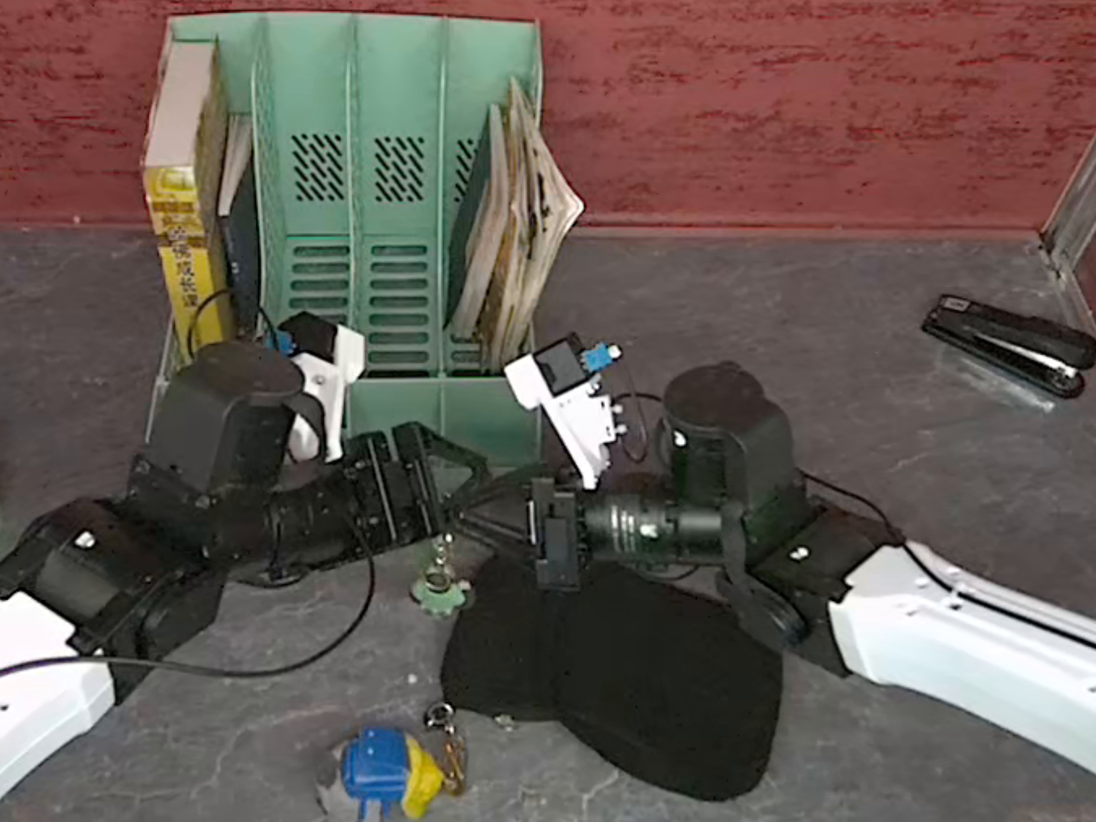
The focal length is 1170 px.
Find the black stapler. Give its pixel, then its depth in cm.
(1061, 357), 109.8 cm
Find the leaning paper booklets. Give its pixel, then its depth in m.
(530, 208), 0.951 m
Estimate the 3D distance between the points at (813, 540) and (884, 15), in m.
0.61
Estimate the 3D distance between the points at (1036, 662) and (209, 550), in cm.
38.3
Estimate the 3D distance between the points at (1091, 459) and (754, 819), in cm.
48.5
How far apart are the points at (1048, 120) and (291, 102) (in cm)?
74.5
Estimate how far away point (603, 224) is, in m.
1.26
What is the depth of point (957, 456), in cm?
106.9
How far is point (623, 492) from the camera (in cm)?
71.3
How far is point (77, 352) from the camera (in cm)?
114.4
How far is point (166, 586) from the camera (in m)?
0.53
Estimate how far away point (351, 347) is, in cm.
70.9
